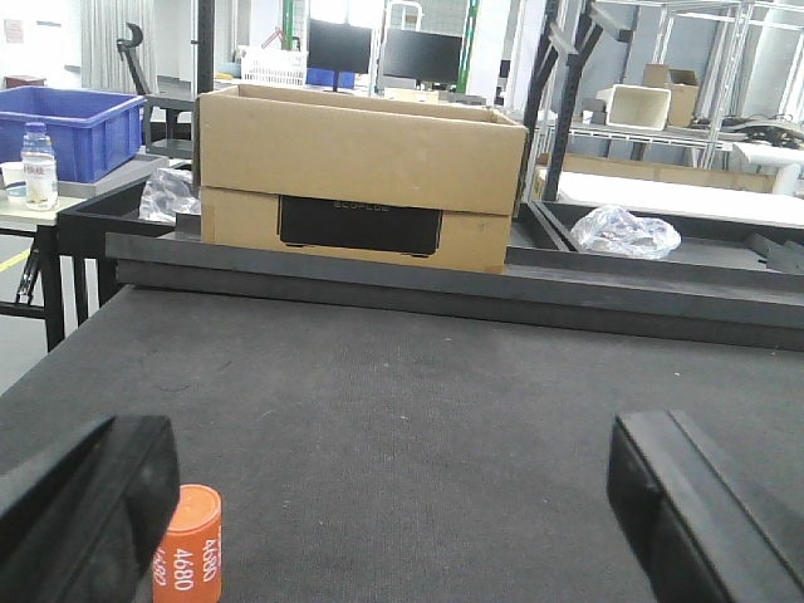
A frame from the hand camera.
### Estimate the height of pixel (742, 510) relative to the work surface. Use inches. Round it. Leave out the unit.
13

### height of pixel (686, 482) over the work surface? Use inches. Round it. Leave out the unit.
13

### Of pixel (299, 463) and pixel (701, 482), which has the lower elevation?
pixel (299, 463)

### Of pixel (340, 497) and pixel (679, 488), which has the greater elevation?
pixel (679, 488)

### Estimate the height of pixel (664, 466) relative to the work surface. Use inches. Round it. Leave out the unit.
13

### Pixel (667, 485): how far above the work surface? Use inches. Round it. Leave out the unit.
13

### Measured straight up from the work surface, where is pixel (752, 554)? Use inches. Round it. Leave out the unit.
13

